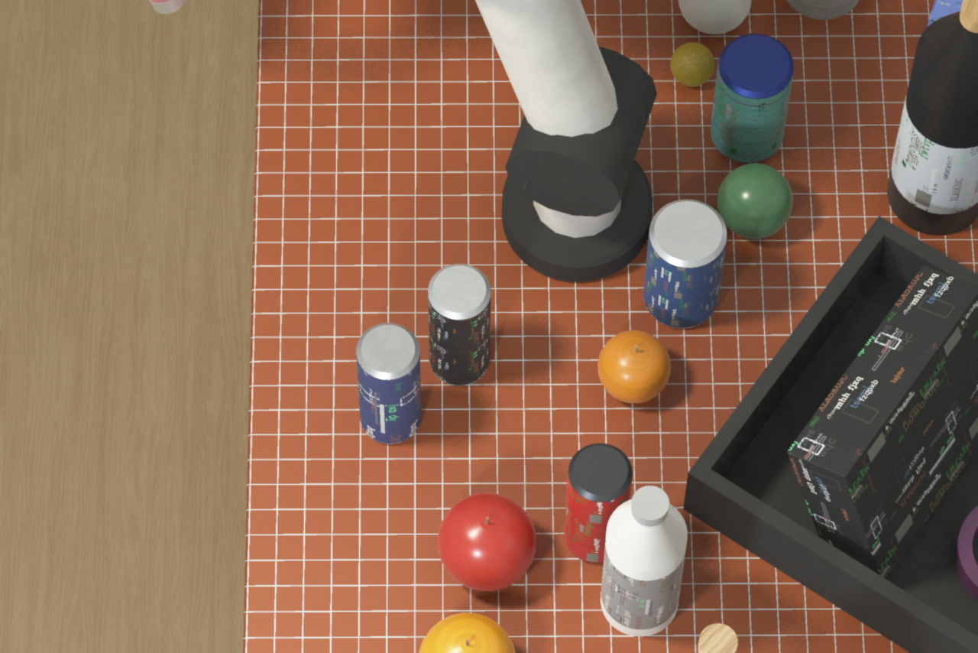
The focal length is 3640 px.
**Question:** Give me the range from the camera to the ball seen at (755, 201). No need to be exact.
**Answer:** Measured from the camera, the ball seen at (755, 201) is 3.2 meters away.

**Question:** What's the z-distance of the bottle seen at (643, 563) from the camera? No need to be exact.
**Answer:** The estimated depth of the bottle seen at (643, 563) from the camera is 2.9 meters.

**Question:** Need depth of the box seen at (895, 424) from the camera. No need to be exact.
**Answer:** The photo places the box seen at (895, 424) at a depth of 3.0 meters.

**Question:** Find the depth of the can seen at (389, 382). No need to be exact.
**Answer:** The camera depth at the can seen at (389, 382) is 3.0 meters.

